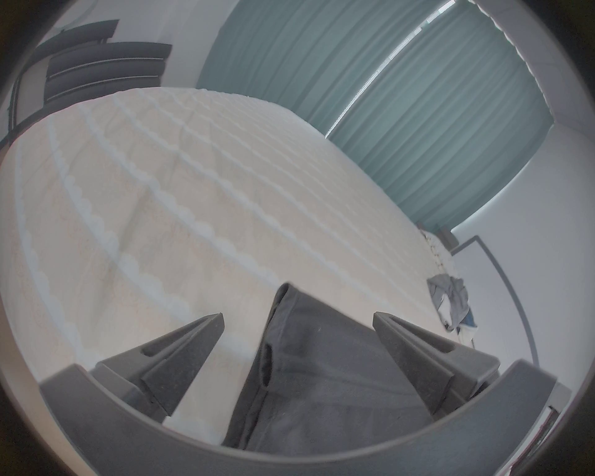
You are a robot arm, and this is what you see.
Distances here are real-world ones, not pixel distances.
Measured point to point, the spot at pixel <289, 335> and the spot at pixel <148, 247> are 15.3 cm apart.
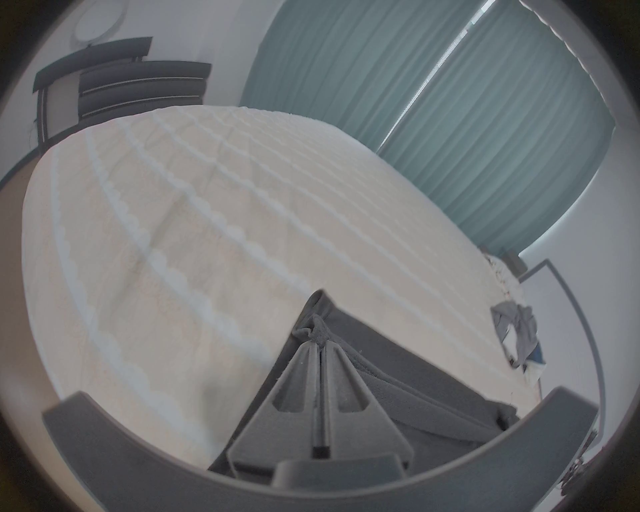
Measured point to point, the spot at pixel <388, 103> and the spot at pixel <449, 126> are 50.3 cm apart.
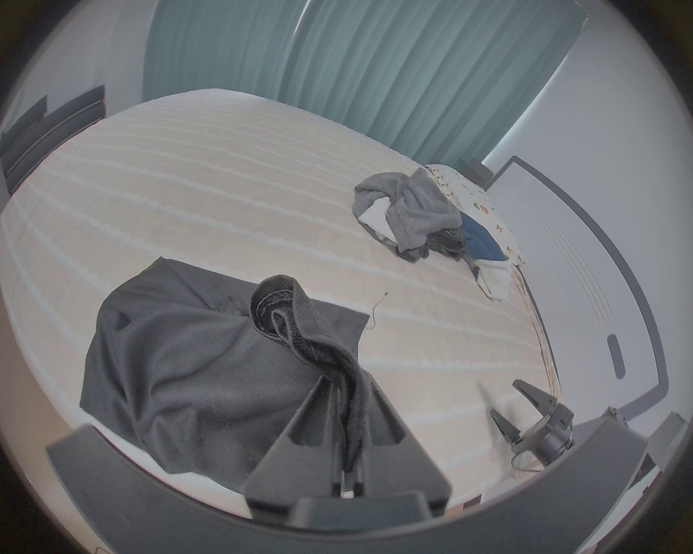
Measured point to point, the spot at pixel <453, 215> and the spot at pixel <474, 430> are 41.8 cm apart.
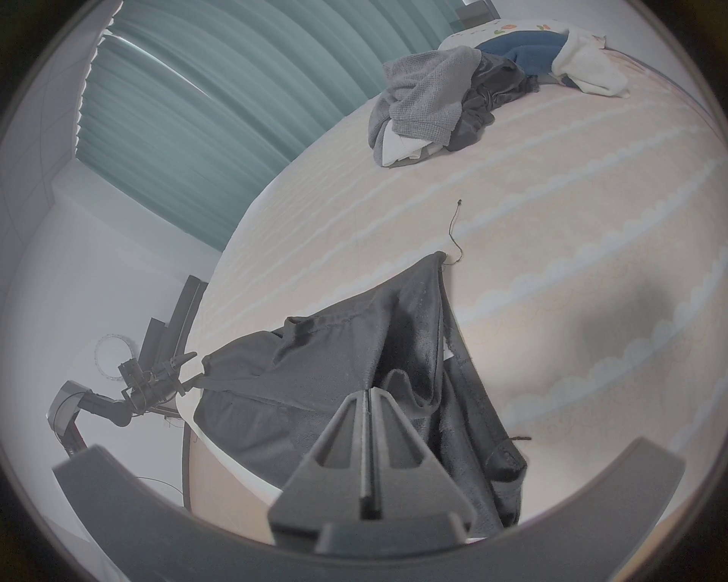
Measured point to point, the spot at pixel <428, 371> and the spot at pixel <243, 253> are 75.7 cm apart.
